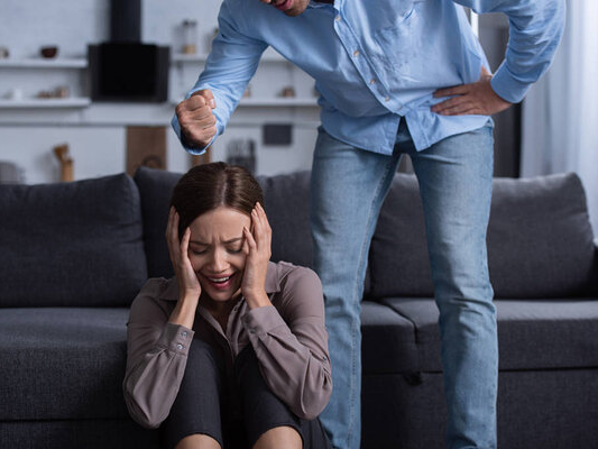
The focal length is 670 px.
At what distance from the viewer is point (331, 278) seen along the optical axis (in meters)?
1.46

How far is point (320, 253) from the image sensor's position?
57.5 inches

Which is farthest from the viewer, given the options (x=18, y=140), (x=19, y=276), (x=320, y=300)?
(x=18, y=140)

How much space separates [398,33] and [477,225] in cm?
43

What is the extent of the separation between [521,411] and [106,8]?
5.22 m

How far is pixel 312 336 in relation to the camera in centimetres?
125

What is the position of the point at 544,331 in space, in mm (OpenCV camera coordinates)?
(638, 278, 1752)

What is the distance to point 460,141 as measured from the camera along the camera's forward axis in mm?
1438

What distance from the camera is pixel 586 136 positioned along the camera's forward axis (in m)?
3.13

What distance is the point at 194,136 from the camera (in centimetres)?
124

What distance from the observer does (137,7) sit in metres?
5.66

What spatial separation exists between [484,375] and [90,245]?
1.23 meters

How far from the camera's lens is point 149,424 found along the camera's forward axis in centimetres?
116

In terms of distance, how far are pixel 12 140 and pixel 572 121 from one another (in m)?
4.47

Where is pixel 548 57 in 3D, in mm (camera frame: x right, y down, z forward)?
(519, -347, 1405)

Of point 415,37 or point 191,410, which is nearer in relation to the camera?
point 191,410

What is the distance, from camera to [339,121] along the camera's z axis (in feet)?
4.93

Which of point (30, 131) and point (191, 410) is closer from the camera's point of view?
point (191, 410)

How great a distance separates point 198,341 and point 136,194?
1.02m

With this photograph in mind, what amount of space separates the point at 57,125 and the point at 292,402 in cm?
514

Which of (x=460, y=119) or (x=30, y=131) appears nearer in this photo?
(x=460, y=119)

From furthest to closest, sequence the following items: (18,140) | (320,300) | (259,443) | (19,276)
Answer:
1. (18,140)
2. (19,276)
3. (320,300)
4. (259,443)

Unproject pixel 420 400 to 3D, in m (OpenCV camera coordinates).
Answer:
(0.31, 0.45, 1.71)
